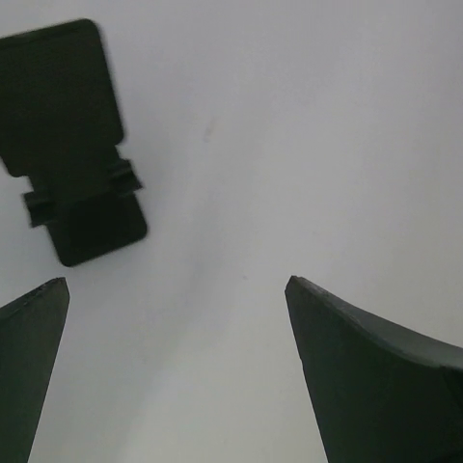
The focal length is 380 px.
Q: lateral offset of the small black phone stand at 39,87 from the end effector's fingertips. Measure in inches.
2.6 inches left.
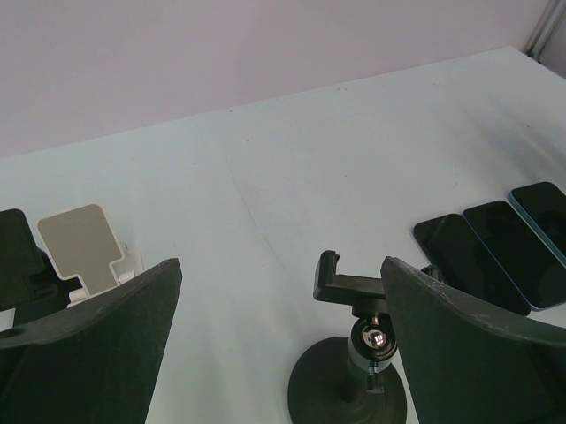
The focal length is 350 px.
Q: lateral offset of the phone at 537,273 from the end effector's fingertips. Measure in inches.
11.7 inches right.
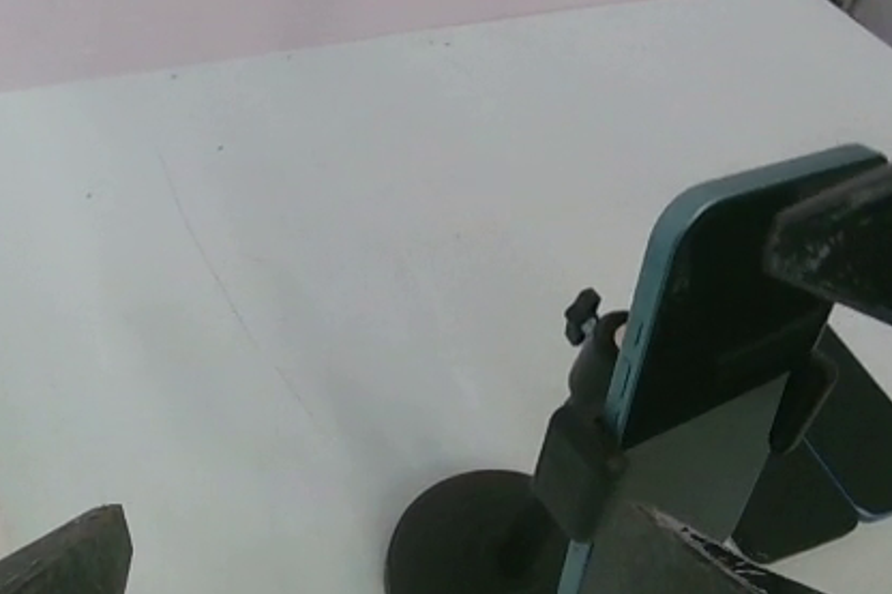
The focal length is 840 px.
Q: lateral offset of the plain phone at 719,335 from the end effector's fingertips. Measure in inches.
3.4 inches right.
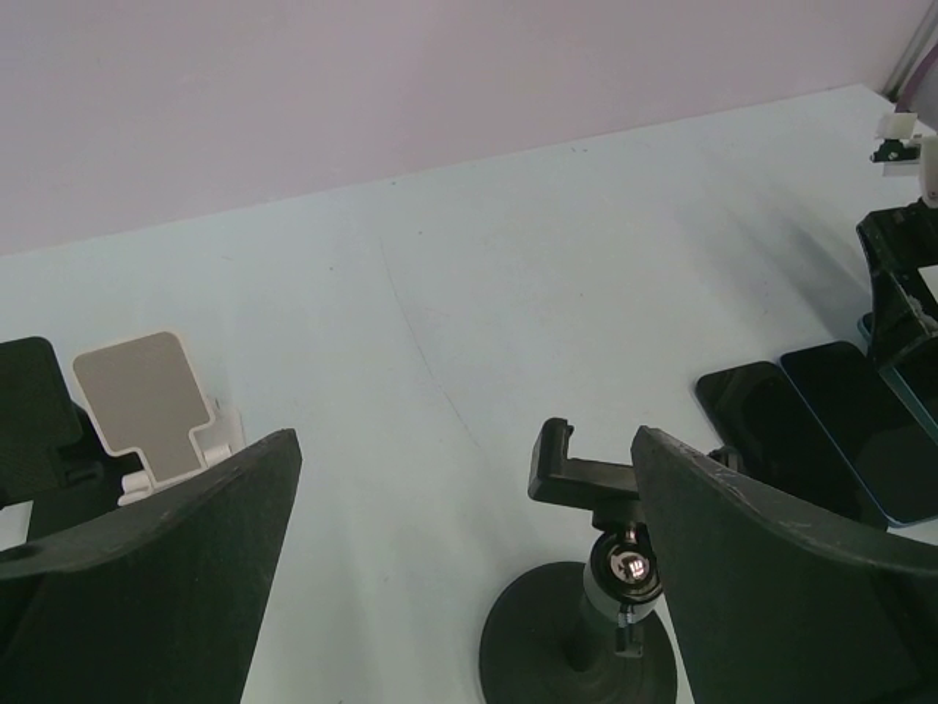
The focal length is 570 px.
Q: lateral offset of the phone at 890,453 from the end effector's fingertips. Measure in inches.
11.8 inches right.
